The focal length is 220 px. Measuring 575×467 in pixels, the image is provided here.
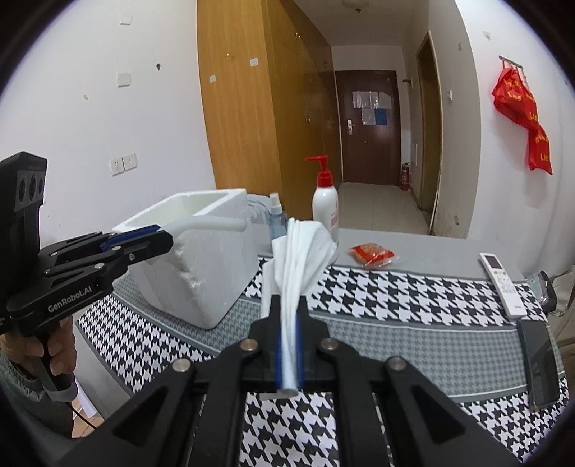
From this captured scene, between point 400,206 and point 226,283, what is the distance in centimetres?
279.3

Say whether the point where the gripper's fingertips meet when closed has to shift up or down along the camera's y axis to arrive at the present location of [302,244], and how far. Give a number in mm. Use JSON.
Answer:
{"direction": "up", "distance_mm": 36}

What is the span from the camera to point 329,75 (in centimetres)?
255.8

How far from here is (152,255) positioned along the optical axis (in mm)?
147

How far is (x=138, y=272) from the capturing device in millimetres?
293

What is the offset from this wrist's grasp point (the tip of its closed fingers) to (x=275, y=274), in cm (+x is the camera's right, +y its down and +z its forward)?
(-0.9, -1.8, 0.3)

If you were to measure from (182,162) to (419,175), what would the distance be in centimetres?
270.7

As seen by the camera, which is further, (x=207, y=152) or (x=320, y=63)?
(x=320, y=63)

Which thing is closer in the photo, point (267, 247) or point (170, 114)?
point (267, 247)

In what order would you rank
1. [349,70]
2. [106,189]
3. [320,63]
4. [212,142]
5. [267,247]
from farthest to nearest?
1. [349,70]
2. [320,63]
3. [212,142]
4. [106,189]
5. [267,247]

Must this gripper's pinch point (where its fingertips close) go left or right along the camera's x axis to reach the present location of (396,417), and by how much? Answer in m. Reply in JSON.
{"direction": "right", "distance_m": 0.032}

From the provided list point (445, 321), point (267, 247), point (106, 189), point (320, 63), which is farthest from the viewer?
point (320, 63)

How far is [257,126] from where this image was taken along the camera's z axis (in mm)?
1322

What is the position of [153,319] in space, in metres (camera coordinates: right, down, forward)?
(-0.234, 0.132, 0.319)

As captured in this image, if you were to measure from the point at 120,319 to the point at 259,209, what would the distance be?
3.798ft

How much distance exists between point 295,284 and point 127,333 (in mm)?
357

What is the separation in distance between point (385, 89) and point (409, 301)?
3748 mm

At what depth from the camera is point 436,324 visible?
249 mm

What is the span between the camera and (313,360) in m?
0.073

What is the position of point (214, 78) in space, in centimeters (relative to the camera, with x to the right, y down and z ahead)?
(-54.0, -122.0, 121.2)

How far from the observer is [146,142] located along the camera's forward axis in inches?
39.87

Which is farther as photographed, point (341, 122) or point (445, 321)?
point (341, 122)

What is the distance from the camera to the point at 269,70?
3.588ft

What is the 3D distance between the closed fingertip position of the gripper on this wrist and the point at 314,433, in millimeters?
157

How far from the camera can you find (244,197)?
34.6 cm

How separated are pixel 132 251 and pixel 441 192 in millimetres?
2101

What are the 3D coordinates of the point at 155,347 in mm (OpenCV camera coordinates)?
(-203, 158, 267)
